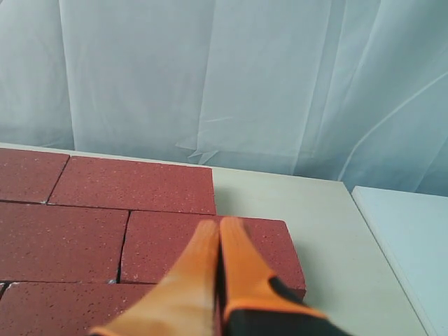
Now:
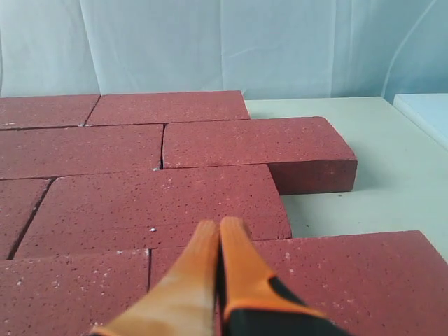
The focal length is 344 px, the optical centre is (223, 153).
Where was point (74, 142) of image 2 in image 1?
[33, 229]
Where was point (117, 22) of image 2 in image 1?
[99, 75]
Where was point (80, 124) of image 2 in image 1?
[43, 201]
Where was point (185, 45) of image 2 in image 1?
[165, 106]
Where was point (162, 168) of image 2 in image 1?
[118, 277]
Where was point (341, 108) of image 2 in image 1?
[304, 194]
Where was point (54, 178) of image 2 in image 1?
[8, 283]
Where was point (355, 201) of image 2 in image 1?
hidden
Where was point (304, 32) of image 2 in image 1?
[282, 114]
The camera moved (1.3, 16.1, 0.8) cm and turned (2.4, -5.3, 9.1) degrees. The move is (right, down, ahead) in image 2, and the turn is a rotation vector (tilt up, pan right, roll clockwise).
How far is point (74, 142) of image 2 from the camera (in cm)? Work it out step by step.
In image 1: (33, 229)
Lens distortion: small
With the camera's turn undone = (33, 229) rotated by (-2.4, 5.3, -9.1) degrees = (85, 266)
Disparity in y = 266 - 142 = 124 px
Pixels from centre = 266 - 153 = 113 px
Depth = (focal length · move down - pixels from centre · move ahead) / disparity = (344 · 16.1 - 113 · 0.8) / 124 = (5538.4 - 90.4) / 124 = 5448 / 124 = 43.9 cm
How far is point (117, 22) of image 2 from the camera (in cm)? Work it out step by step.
In image 1: (99, 75)
Lens distortion: small
With the camera's turn undone = (99, 75) rotated by (-2.4, 5.3, -9.1) degrees = (125, 109)
Disparity in y = 109 - 22 = 87 px
Pixels from centre = 109 - 153 = -44 px
Depth = (focal length · move down - pixels from centre · move ahead) / disparity = (344 · 16.1 - (-44) · 0.8) / 87 = (5538.4 - (-35.2)) / 87 = 5573.6 / 87 = 64.1 cm
